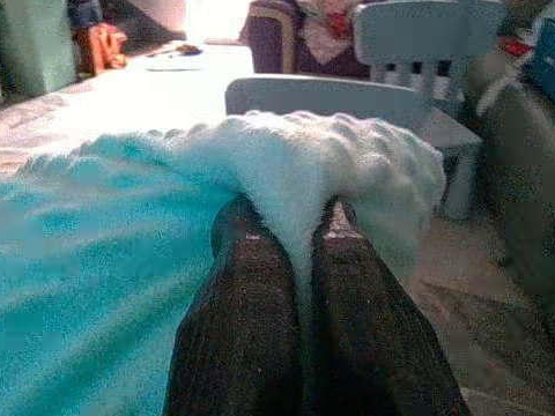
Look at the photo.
- From the camera, how far is point (495, 410) in centimetres? Number only.
= 94.9
- Quick one: point (190, 343) nearer the lens than point (9, 305)? Write 1 for yes and 0 for no.
= 1
- What's the depth to point (261, 150) in centimetres? Number only.
= 9.6
- is point (12, 380) more distant from the lens than point (200, 192)
Write 1 for yes and 0 for no.
= 0
- please estimate depth for point (56, 274)
Give it in centimetres. Number only.
= 9.9
